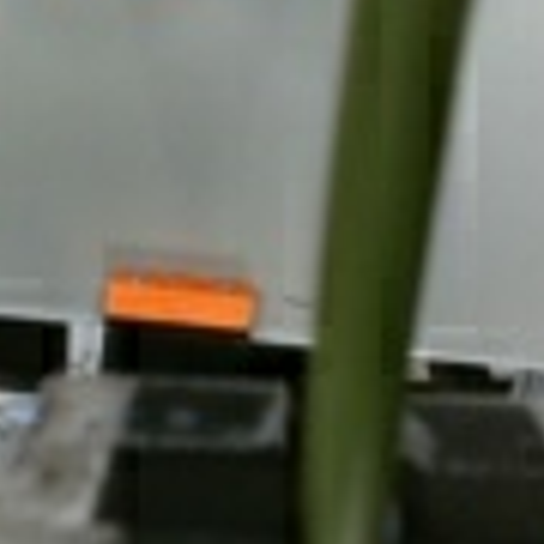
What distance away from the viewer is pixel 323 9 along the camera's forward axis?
33.2 centimetres

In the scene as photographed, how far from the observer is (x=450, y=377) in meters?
1.019

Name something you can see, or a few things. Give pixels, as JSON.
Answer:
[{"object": "green rod", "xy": [377, 275]}]

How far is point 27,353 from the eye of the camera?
0.657 metres

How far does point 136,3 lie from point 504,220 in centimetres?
16.1

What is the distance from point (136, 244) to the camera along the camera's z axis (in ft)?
1.199

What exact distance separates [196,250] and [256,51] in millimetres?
80

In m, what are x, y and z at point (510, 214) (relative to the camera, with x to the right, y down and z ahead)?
(0.094, -0.022, 0.362)

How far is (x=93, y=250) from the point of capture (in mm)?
366

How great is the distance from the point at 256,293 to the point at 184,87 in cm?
8.5

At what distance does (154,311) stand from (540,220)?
0.514 ft

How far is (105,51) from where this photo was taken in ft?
1.108

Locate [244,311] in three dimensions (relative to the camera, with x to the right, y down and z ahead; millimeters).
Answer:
(-11, 15, 359)

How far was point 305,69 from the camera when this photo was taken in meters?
0.340

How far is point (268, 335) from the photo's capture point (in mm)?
380
